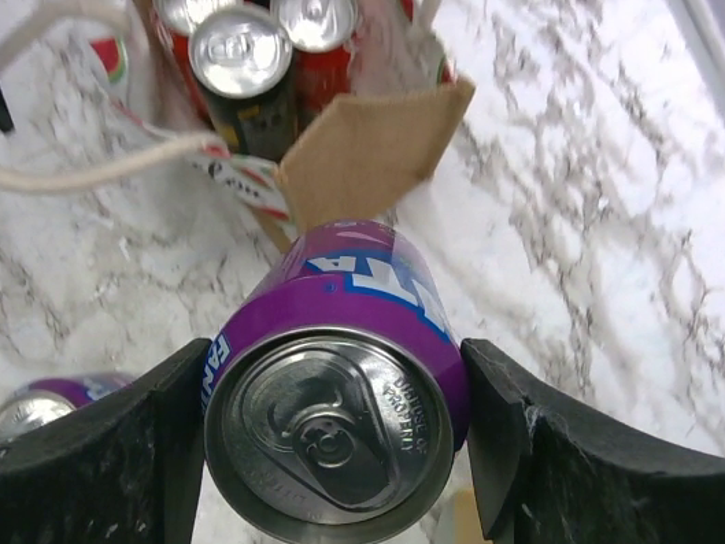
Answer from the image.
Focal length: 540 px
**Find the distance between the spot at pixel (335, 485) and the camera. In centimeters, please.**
Approx. 12 centimetres

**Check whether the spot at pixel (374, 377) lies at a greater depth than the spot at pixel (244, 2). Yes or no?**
No

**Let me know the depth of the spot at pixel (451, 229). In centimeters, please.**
Approx. 44 centimetres

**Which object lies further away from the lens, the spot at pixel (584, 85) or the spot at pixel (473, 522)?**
The spot at pixel (584, 85)

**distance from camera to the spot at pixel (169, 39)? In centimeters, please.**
Approx. 33 centimetres

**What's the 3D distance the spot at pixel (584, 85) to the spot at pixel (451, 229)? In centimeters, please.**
Approx. 18 centimetres

